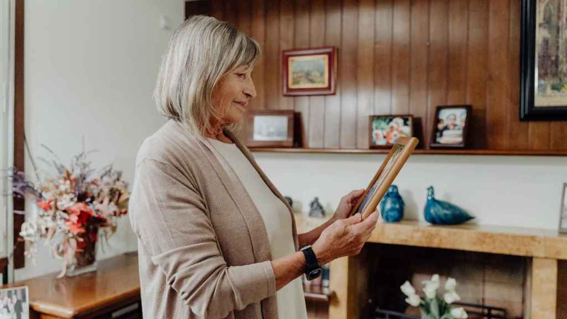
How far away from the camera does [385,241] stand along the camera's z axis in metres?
2.26

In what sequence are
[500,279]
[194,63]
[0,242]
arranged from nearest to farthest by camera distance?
[194,63]
[0,242]
[500,279]

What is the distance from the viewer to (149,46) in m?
2.67

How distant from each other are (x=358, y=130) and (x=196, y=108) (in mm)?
1671

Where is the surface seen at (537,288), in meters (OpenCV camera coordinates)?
(1.13, 0.57, 1.98)

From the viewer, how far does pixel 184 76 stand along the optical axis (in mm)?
1029

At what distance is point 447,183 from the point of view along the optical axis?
7.87 ft

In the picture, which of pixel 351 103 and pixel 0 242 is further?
pixel 351 103

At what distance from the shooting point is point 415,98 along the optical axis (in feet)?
8.02

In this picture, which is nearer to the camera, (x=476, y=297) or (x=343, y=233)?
(x=343, y=233)

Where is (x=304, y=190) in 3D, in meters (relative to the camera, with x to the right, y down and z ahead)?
(0.13, 0.19, 2.73)

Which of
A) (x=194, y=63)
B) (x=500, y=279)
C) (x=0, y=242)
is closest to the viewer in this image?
(x=194, y=63)

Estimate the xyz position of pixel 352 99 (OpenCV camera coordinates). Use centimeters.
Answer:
(40, -35, 259)

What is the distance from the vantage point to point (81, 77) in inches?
86.4

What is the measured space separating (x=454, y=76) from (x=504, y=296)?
46.5 inches

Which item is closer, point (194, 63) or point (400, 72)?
point (194, 63)

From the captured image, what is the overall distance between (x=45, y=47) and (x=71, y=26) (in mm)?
186

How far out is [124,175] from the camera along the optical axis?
2496 millimetres

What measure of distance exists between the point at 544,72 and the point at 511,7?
37cm

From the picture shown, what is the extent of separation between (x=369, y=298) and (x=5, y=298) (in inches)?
72.6

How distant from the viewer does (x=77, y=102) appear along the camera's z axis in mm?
2168

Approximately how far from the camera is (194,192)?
0.96m

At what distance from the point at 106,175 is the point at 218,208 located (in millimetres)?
1282
